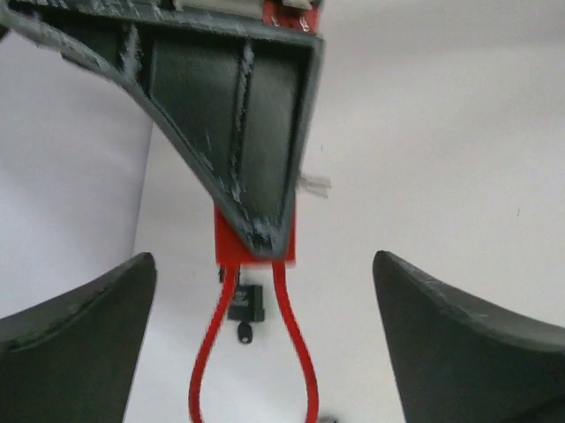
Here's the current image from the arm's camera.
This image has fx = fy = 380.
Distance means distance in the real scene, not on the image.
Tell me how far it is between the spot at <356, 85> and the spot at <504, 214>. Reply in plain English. Straight-line distance, the spot at <356, 85> to the spot at <504, 214>: 21.4 cm.
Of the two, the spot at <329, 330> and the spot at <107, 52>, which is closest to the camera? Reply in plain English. Looking at the spot at <329, 330> and the spot at <107, 52>, the camera sits closer to the spot at <107, 52>.
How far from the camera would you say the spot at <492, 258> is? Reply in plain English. The depth of the spot at <492, 258> is 35.4 cm.
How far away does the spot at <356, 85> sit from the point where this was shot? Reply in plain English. The depth of the spot at <356, 85> is 44.7 cm.
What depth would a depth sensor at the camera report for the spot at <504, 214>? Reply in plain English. Seen from the camera, the spot at <504, 214> lies at a depth of 35.0 cm.
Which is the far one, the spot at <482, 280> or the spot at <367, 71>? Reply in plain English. Measured from the camera, the farther of the spot at <482, 280> and the spot at <367, 71> is the spot at <367, 71>.
